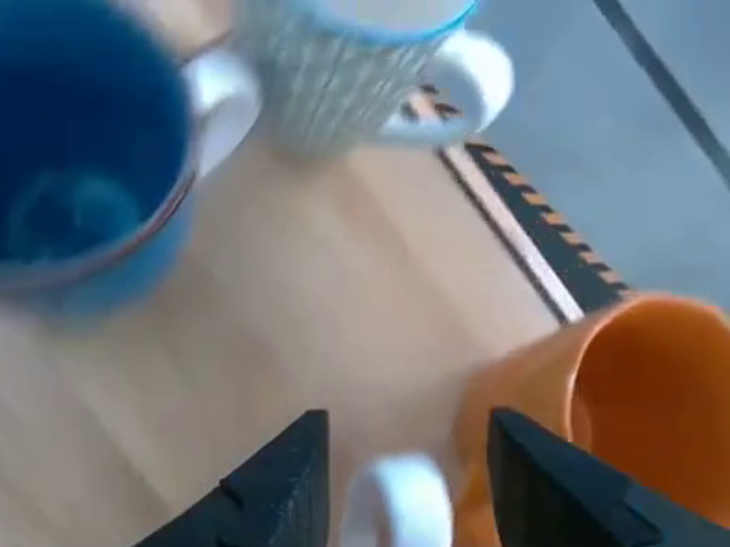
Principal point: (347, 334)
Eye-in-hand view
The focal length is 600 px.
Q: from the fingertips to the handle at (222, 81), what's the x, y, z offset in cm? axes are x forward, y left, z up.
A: (7.9, 5.3, 9.8)
